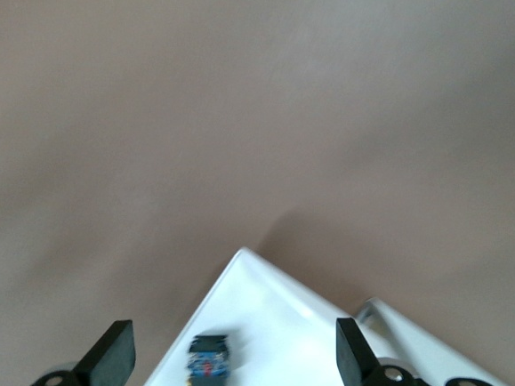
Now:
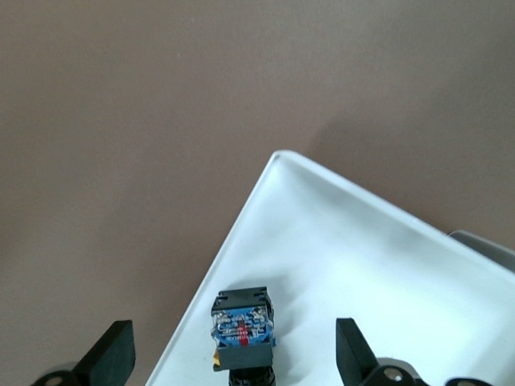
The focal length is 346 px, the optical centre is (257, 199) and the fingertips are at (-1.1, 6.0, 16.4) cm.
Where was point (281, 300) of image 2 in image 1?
[236, 345]
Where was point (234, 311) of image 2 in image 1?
[202, 353]
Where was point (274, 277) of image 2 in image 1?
[232, 330]
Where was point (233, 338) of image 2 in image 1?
[201, 371]
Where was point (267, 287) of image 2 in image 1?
[227, 336]
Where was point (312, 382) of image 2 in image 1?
out of view
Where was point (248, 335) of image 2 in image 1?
[211, 370]
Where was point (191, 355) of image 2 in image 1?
[172, 376]
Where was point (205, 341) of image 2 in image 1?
[182, 368]
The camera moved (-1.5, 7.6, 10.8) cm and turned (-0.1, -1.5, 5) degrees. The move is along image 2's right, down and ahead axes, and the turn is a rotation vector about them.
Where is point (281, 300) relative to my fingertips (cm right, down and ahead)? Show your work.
In image 1: (236, 345)
Lens distortion: small
With the camera's turn undone = (236, 345) rotated by (0.1, 1.5, -5) degrees = (258, 345)
Disparity in y = 345 - 300 = 45 px
Pixels from centre = 345 - 199 = 146 px
Depth = (focal length * move down - pixels from centre * move ahead) / disparity = (346 * 7.6 - 146 * 10.8) / 45 = (2629.6 - 1576.8) / 45 = 1052.8 / 45 = 23.4 cm
Right of the camera = (x - centre x) * depth / focal length = (281 - 257) * 23.4 / 346 = 1.6 cm
Down from the camera = (y - centre y) * depth / focal length = (300 - 199) * 23.4 / 346 = 6.8 cm
Offset = (right, down, depth) - fingertips = (1.6, 6.8, 23.4) - (-1.1, 6.0, 16.4) = (2.7, 0.8, 7.0) cm
Between the fingers? no
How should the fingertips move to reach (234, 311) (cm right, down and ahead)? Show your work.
In image 1: (202, 353)
Lens distortion: small
With the camera's turn undone = (202, 353) rotated by (0.1, 1.5, -5) degrees = (225, 356)
Disparity in y = 356 - 311 = 45 px
Pixels from centre = 356 - 199 = 157 px
Depth = (focal length * move down - pixels from centre * move ahead) / disparity = (346 * 7.6 - 157 * 10.8) / 45 = (2629.6 - 1695.6) / 45 = 934 / 45 = 20.8 cm
Right of the camera = (x - centre x) * depth / focal length = (234 - 257) * 20.8 / 346 = -1.4 cm
Down from the camera = (y - centre y) * depth / focal length = (311 - 199) * 20.8 / 346 = 6.7 cm
Offset = (right, down, depth) - fingertips = (-1.4, 6.7, 20.8) - (-1.1, 6.0, 16.4) = (-0.3, 0.7, 4.4) cm
Between the fingers? no
